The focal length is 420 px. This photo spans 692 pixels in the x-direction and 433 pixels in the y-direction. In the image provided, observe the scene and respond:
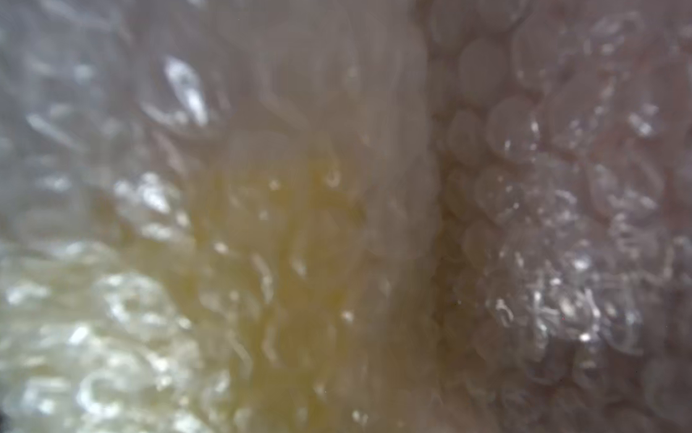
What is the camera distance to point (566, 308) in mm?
74

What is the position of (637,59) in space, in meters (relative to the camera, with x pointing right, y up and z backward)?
(0.040, 0.020, -0.054)

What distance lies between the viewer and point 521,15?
61 millimetres

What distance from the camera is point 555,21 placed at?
0.059 metres

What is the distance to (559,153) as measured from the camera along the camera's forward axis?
2.47 inches

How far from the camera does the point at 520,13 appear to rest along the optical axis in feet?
0.202

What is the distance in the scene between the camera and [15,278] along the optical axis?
0.236ft

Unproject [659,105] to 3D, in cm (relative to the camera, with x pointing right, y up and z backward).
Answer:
(4.4, 1.5, -5.3)

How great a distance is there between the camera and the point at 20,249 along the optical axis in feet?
0.232

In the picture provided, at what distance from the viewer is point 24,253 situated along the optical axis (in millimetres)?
71

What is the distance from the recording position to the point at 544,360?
81 mm
